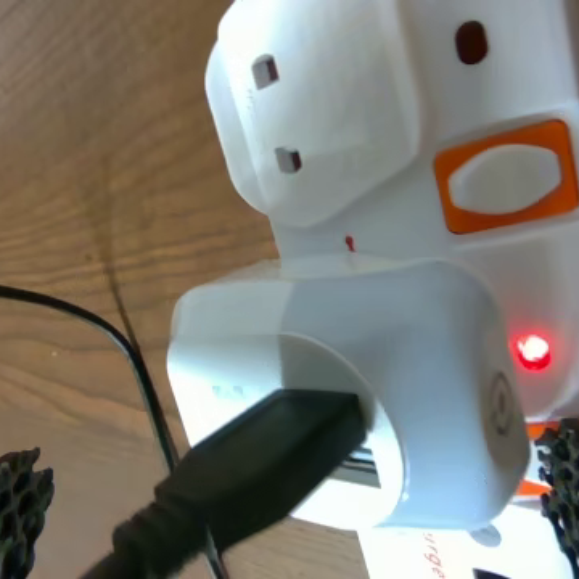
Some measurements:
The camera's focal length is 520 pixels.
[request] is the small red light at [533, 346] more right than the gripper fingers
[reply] Yes.
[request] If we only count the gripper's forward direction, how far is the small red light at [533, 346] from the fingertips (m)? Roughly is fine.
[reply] Close to 0.01 m.
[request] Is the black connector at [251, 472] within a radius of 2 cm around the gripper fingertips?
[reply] No.
